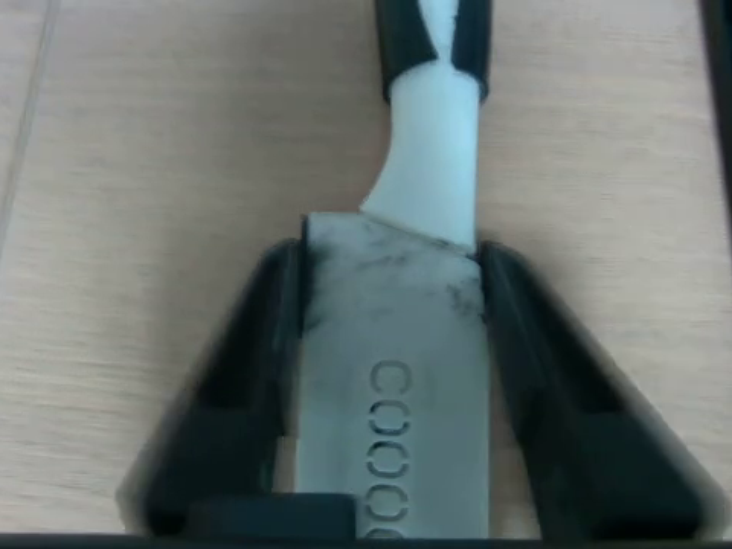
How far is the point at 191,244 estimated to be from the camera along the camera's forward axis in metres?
0.147

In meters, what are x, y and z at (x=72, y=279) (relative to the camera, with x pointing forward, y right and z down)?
(0.143, -0.087, 0.002)

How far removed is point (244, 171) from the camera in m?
0.154

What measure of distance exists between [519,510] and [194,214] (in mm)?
122

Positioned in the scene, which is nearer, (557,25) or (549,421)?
(549,421)

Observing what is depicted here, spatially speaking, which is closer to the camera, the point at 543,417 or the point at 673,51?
the point at 543,417

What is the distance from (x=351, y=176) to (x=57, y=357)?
0.100 metres

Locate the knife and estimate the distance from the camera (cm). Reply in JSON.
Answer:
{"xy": [394, 398], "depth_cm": 11.4}

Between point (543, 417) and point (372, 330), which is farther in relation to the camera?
point (372, 330)

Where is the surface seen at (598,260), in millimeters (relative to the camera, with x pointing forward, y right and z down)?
(151, 70, -4)

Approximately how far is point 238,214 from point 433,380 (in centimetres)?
7.8

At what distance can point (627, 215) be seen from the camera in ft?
0.500

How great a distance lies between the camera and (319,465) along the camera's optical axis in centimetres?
11.3

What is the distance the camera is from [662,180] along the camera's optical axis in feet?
0.501

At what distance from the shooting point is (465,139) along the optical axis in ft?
0.433

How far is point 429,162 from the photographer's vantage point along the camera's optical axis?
12.8 centimetres

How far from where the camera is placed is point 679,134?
15.4 centimetres

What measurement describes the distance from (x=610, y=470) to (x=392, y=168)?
3.35 inches
